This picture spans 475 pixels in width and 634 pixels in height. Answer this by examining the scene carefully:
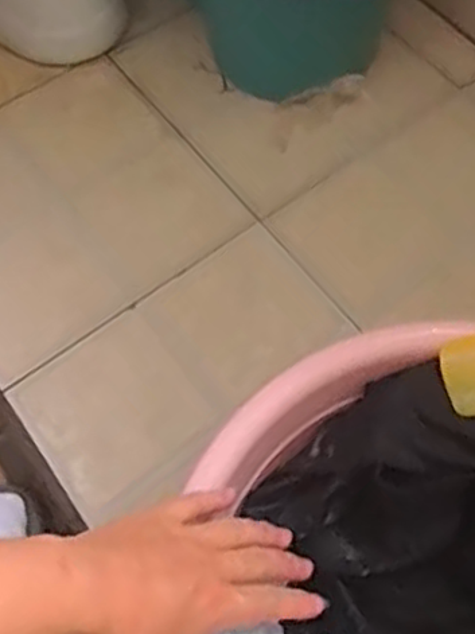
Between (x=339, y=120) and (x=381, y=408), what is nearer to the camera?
(x=381, y=408)

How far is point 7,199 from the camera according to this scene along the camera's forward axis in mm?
824

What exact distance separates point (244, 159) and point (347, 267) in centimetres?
16.2

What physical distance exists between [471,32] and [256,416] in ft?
1.964

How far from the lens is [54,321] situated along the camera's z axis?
789 mm

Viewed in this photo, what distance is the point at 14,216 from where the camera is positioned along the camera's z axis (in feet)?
2.692

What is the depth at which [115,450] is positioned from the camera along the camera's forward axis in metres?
0.748

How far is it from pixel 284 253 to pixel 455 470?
1.113 ft

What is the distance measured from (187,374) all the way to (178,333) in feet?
0.138

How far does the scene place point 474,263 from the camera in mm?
818

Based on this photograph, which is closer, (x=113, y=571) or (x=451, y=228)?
(x=113, y=571)

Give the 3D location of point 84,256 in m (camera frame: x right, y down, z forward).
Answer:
(-0.153, -0.062, 0.816)

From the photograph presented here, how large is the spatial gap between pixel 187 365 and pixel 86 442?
0.113 metres

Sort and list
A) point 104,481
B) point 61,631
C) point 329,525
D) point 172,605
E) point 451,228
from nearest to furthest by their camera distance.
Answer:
point 61,631 < point 172,605 < point 329,525 < point 104,481 < point 451,228

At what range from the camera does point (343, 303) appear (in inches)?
31.72

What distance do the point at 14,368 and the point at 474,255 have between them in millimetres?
463

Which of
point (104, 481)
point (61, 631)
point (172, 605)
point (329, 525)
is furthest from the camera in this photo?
point (104, 481)

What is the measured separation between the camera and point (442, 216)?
0.838m

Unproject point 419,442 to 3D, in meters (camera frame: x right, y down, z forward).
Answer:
(0.119, 0.079, 0.545)

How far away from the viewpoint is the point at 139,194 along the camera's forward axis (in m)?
0.838

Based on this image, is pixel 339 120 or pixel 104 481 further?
pixel 339 120

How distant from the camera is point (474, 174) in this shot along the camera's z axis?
854 mm

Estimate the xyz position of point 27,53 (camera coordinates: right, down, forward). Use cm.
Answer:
(-24.1, -30.2, 90.1)
